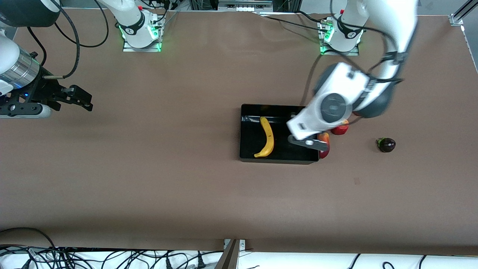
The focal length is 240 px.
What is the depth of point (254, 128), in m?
1.120
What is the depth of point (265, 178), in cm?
104.9
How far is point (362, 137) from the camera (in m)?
1.109
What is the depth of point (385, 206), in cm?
101.1
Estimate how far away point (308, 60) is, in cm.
123.6
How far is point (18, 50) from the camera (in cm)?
46.9
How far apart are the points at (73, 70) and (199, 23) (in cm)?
68.3
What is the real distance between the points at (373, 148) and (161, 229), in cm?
97.4
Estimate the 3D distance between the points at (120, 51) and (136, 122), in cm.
41.7
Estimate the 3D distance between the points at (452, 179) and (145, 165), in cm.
133.1
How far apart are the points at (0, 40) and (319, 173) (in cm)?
104.7
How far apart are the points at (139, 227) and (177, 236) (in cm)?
16.1
